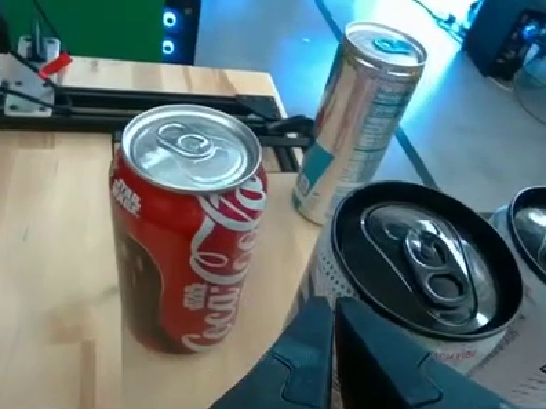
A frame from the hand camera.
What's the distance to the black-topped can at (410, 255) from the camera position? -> The depth is 11.7 cm.
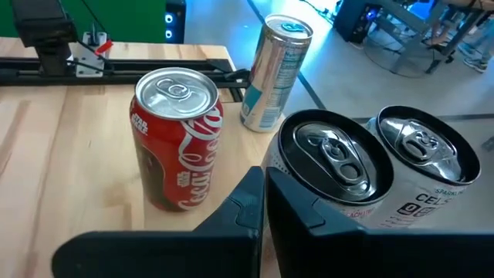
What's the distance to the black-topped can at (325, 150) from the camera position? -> The depth is 11.3 cm.
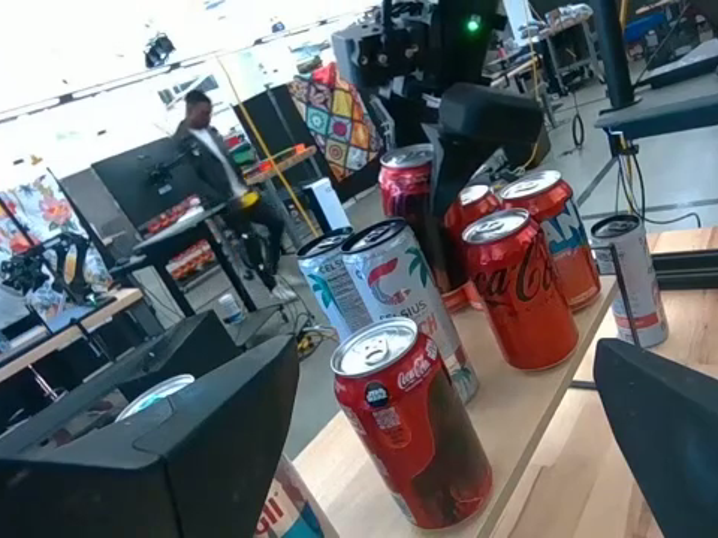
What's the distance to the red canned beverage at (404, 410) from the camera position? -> The depth is 25.7 cm.
